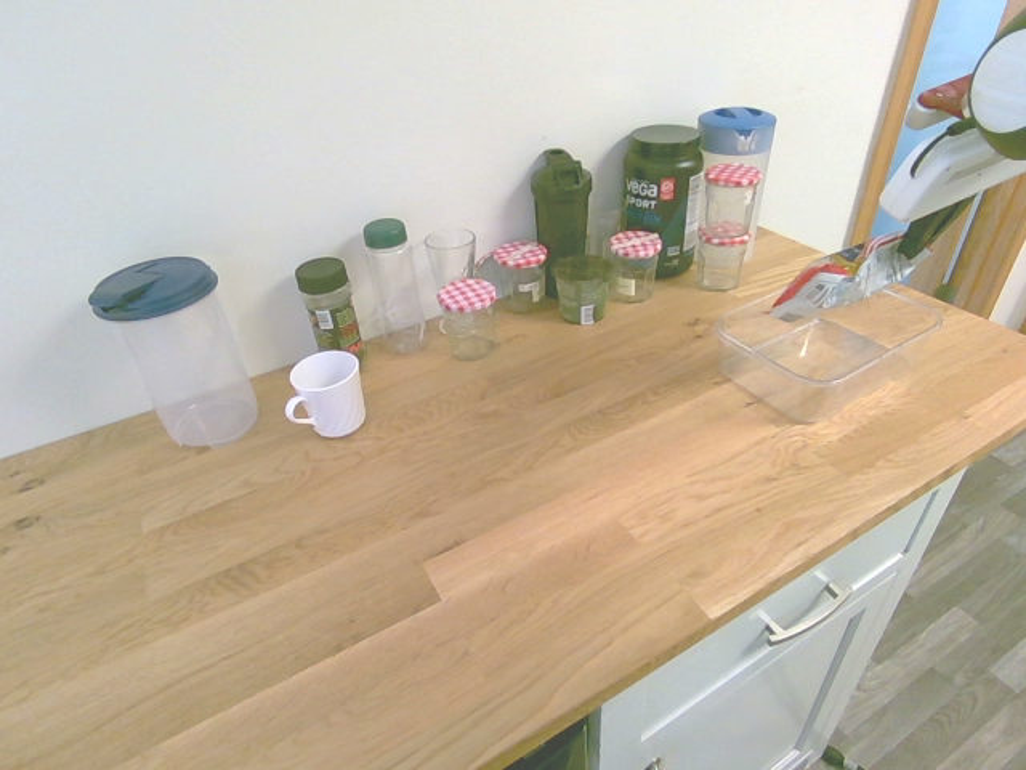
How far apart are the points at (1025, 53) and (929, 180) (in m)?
0.155
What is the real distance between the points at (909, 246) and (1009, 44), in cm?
30.9
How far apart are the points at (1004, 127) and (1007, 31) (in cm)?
6.4
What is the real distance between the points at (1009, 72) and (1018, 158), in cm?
5.8
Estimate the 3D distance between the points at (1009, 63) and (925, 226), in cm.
27.3
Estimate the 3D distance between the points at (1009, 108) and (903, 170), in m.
0.154
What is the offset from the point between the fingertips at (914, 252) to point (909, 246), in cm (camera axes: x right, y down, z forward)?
-1.1, -0.5, -0.9
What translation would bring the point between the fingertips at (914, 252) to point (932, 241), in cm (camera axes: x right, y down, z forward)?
0.0, -0.6, -3.0
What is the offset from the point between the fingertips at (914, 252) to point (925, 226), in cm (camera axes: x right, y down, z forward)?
-1.6, -1.8, -4.4
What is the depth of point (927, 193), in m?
0.564
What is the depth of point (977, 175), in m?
0.581
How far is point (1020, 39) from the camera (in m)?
0.409
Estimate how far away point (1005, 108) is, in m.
0.420
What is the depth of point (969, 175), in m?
0.575
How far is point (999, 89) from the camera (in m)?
0.421
